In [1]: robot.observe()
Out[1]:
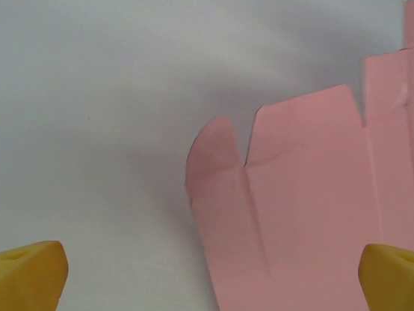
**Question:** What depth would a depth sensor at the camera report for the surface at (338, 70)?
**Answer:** roughly 357 mm

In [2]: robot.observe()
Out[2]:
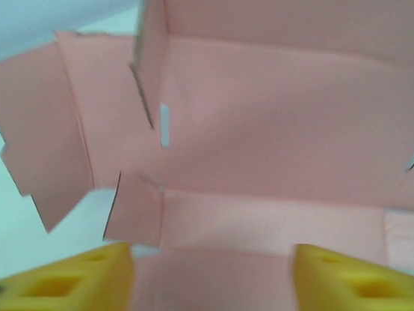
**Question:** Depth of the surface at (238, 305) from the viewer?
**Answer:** roughly 194 mm

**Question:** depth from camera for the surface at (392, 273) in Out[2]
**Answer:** roughly 70 mm

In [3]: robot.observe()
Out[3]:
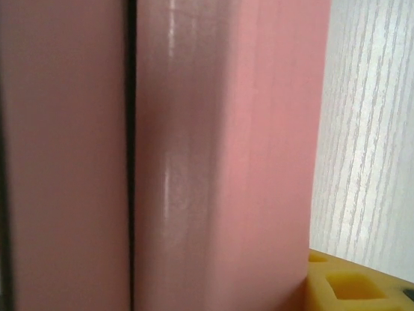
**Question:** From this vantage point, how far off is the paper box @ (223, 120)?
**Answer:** roughly 53 mm

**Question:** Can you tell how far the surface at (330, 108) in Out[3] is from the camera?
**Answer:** roughly 155 mm

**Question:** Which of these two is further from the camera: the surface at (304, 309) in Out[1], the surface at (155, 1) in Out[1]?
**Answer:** the surface at (155, 1) in Out[1]

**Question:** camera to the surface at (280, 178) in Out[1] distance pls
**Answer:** roughly 188 mm

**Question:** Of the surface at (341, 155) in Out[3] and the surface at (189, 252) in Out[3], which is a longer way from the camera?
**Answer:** the surface at (341, 155) in Out[3]

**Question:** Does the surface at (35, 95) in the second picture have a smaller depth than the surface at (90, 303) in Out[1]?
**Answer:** yes

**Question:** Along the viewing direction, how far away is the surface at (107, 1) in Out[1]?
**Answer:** roughly 291 mm

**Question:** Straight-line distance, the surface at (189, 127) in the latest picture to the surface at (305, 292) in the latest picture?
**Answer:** roughly 44 mm

